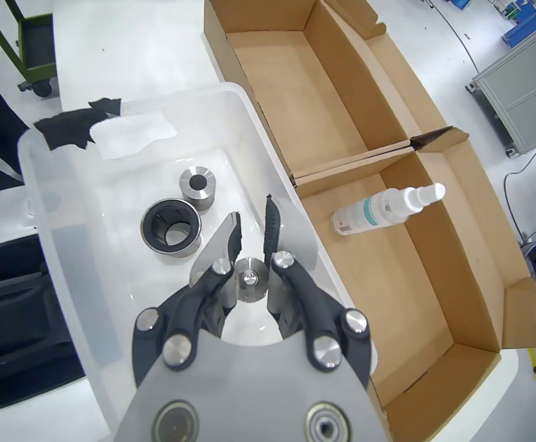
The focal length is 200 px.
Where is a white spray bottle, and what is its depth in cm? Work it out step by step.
Pixel: (386, 208)
Endpoints: (384, 190), (392, 225)
Apparent size = √((392 - 384)² + (225 - 190)²) = 36 px
Physical size ≈ 3.9 cm
Depth = focal length × physical size / apparent size = 200 × 3.9 / 36 = 21.7 cm
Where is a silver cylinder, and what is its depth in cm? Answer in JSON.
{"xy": [198, 186], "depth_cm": 21.6}
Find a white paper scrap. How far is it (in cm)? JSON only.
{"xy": [131, 133], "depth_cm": 20.0}
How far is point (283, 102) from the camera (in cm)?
32.8
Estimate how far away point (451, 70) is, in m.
1.882
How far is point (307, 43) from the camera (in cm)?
38.1
